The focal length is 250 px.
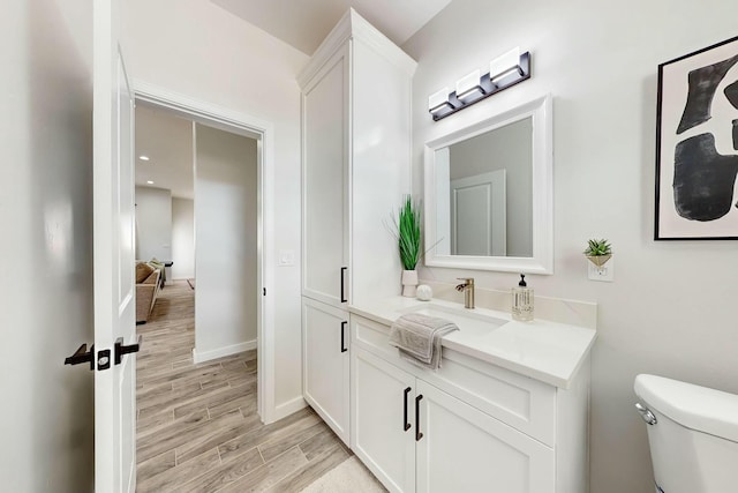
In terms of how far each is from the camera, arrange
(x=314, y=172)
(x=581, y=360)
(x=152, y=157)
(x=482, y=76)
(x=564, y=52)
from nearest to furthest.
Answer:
(x=581, y=360), (x=564, y=52), (x=482, y=76), (x=314, y=172), (x=152, y=157)

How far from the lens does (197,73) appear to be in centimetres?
158

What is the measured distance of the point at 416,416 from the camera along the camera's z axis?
1102 millimetres

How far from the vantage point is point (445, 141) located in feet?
5.43

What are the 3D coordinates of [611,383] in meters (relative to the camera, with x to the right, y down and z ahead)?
(1.02, 0.58, 1.07)

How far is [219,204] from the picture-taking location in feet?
9.62

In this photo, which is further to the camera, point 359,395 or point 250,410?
point 250,410

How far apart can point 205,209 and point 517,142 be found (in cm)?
301

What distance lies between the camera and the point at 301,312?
2006 mm

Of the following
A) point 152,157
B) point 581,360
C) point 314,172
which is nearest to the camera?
point 581,360

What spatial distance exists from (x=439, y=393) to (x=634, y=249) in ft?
3.18

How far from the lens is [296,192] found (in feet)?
6.49

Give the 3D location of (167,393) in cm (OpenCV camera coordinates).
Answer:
(-172, 125, 217)

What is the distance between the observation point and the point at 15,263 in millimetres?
624

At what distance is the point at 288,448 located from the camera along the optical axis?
5.28ft

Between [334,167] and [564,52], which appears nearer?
[564,52]

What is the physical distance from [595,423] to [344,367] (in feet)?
4.02

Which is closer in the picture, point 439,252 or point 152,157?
point 439,252

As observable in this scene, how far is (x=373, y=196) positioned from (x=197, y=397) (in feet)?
7.19

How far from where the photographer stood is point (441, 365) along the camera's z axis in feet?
3.33

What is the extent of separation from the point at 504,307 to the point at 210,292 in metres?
2.95

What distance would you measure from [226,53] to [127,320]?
1.72 metres

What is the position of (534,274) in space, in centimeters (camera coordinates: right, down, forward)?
(83, 14, 128)
